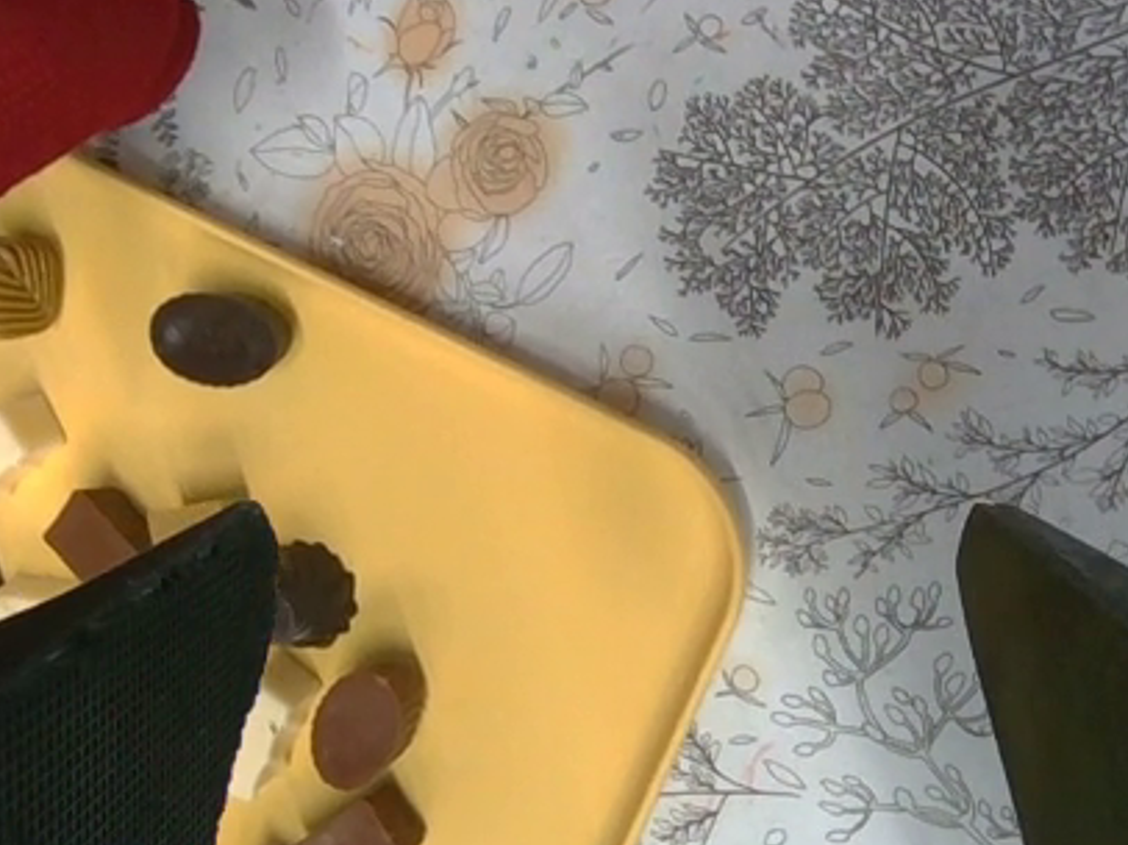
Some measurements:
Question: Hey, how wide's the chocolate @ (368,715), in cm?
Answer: Approximately 2.6 cm.

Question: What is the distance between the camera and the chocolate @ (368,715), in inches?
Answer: Somewhere near 12.2 in.

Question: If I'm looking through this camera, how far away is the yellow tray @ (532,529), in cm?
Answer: It's 30.9 cm away.

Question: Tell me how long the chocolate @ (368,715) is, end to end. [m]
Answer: Around 0.036 m long.

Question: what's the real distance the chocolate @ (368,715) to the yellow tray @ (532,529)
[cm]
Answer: Around 6.4 cm.

